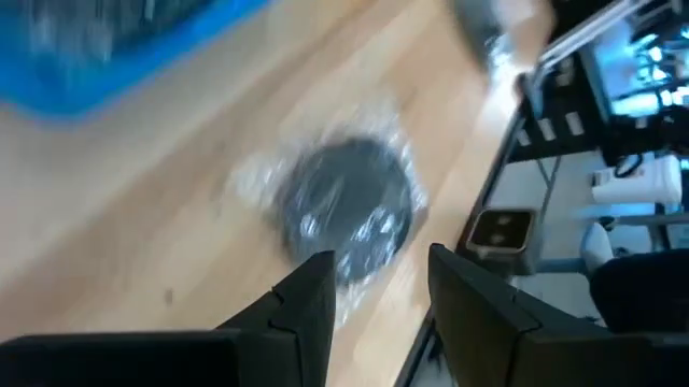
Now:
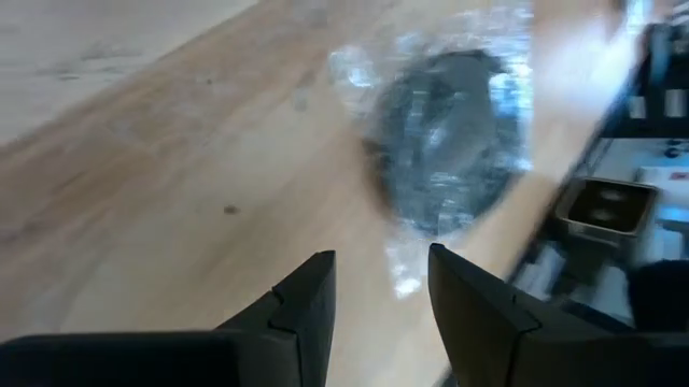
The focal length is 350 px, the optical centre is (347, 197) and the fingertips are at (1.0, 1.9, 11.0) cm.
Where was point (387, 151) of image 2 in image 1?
[289, 225]
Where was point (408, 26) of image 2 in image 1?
[294, 132]
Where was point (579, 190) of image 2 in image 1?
[478, 221]
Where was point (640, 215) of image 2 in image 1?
[525, 233]
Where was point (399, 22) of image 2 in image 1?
[288, 131]
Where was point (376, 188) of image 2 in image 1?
[287, 255]
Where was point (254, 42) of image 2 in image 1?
[171, 173]
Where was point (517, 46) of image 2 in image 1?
[391, 125]
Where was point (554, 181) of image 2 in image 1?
[463, 215]
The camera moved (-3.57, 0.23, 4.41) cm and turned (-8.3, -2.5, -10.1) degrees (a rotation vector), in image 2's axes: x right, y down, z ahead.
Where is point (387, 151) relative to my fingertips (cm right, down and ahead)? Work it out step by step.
In image 1: (289, 225)
Lens distortion: small
With the camera's turn undone = (289, 225) rotated by (8.3, 2.5, 10.1) degrees = (305, 165)
Shift in x = 305 - 387 = -82 px
Pixels from centre = 305 - 347 = -42 px
Depth = (focal length * move right - pixels from centre * move ahead) / shift = (350 * (-3.57) - (-42) * 4.41) / (-82) = (-1249.5 - (-185.22)) / (-82) = -1064.28 / (-82) = 13.0 cm
Right of the camera = (x - centre x) * depth / focal length = (387 - 347) * 13.0 / 350 = 1.5 cm
Down from the camera = (y - centre y) * depth / focal length = (151 - 197) * 13.0 / 350 = -1.7 cm
From the fingertips = (right, down, depth) - fingertips = (1.5, -1.7, 13.0) - (1.0, 1.9, 11.0) = (0.5, -3.6, 2.0) cm
Between the fingers? no
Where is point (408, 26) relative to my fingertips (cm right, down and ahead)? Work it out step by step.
In image 1: (294, 132)
Lens distortion: small
With the camera's turn undone = (294, 132) rotated by (8.3, 2.5, 10.1) degrees = (325, 71)
Shift in x = 325 - 408 = -83 px
Pixels from centre = 325 - 347 = -22 px
Depth = (focal length * move right - pixels from centre * move ahead) / shift = (350 * (-3.57) - (-22) * 4.41) / (-83) = (-1249.5 - (-97.02)) / (-83) = -1152.48 / (-83) = 13.9 cm
Right of the camera = (x - centre x) * depth / focal length = (408 - 347) * 13.9 / 350 = 2.4 cm
Down from the camera = (y - centre y) * depth / focal length = (26 - 197) * 13.9 / 350 = -6.8 cm
From the fingertips = (right, down, depth) - fingertips = (2.4, -6.8, 13.9) - (1.0, 1.9, 11.0) = (1.4, -8.7, 2.9) cm
Between the fingers? no
